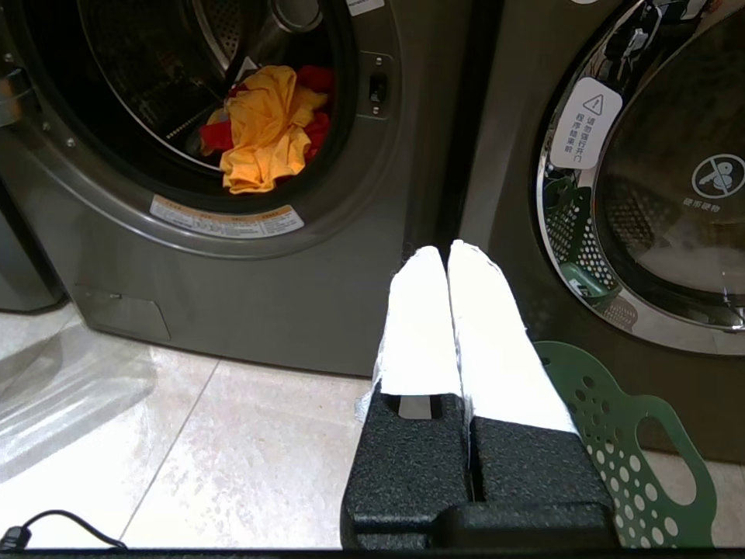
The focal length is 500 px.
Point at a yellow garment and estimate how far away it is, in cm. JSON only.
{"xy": [268, 109], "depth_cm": 78.6}
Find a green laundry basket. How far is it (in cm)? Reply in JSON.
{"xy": [659, 522], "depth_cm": 57.6}
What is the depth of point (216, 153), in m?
0.86
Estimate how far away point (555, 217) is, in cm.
61.3
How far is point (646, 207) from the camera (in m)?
0.59
